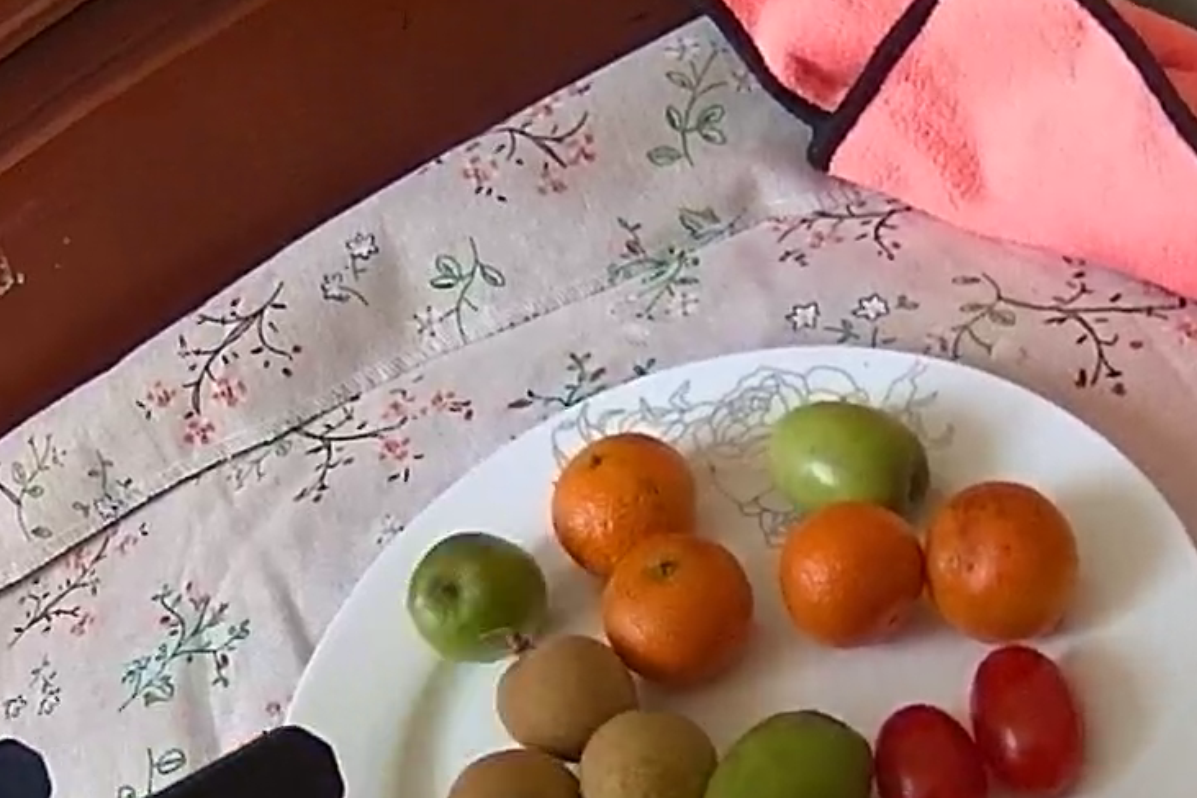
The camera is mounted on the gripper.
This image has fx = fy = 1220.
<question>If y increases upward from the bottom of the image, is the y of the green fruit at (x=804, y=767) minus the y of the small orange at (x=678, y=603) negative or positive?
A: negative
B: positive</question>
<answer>A: negative</answer>
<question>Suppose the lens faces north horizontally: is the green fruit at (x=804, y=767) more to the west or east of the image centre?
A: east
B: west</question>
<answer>A: east</answer>
